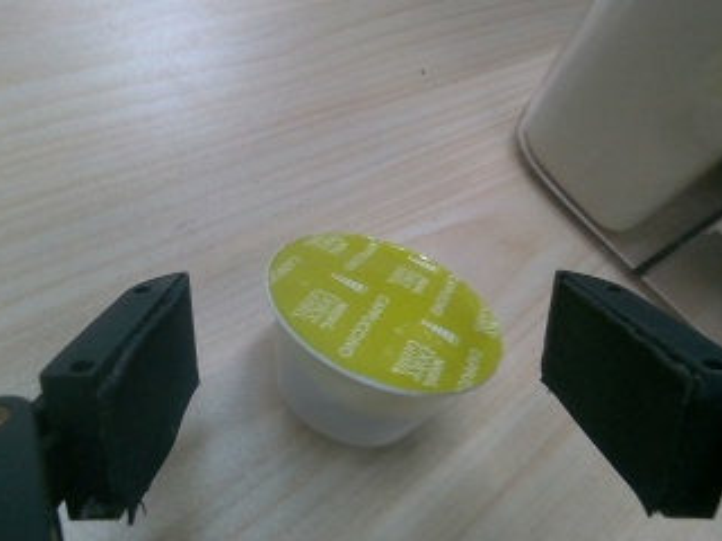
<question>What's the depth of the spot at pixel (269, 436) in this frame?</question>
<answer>12.0 centimeters</answer>
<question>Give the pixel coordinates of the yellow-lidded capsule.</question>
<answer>(375, 339)</answer>
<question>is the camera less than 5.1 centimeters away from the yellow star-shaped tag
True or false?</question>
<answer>no yellow star-shaped tag visible</answer>
